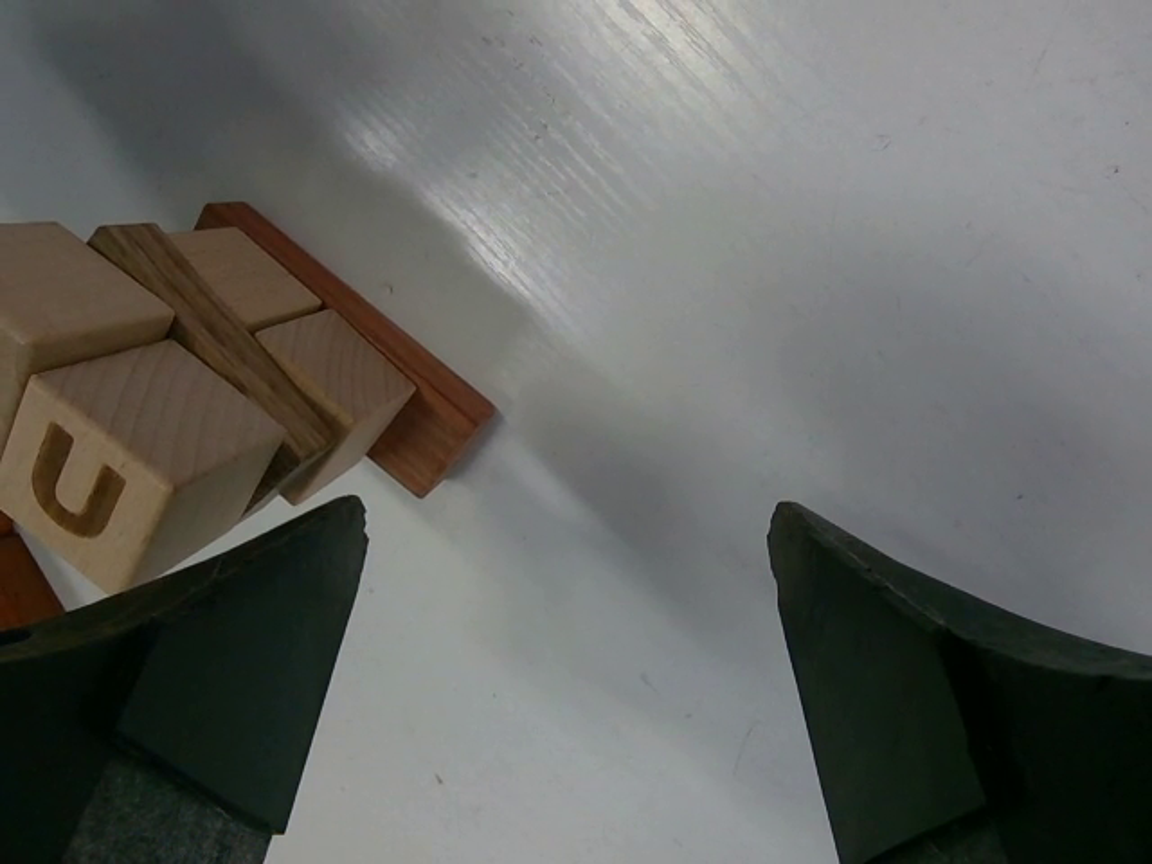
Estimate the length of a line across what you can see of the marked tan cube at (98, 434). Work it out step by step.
True size ≈ 4.1 cm
Opposite edges: (30, 383), (225, 530)
Size in pixels = √((225 − 30)² + (530 − 383)²) = 244 px
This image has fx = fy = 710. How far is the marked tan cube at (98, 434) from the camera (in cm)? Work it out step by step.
Distance from the camera = focal length × true size ÷ size in pixels = 710 × 4.1 ÷ 244 = 11.9 cm
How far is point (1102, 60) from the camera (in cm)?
13.6
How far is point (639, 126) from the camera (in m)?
0.160
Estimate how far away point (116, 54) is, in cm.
18.5
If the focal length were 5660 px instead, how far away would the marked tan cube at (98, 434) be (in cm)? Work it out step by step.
Distance from the camera = focal length × true size ÷ size in pixels = 5660 × 4.1 ÷ 244 = 95.1 cm
